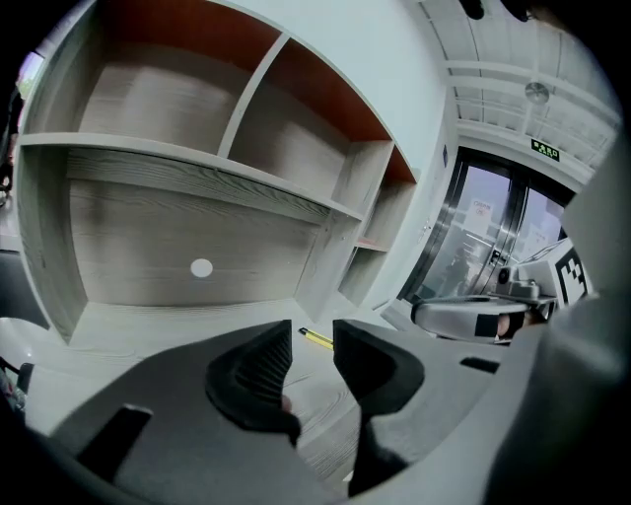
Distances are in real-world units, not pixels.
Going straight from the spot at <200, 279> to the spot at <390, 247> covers 612 millimetres.
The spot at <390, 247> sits 528 millimetres from the camera.
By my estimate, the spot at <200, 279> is 300 millimetres from the camera.
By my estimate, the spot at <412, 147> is 585 millimetres from the camera.
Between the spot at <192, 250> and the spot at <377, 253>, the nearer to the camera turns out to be the spot at <192, 250>.
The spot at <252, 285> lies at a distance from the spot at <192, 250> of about 187 millimetres.
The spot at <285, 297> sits 497 millimetres from the camera.
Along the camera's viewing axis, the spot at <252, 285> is 399 millimetres out.
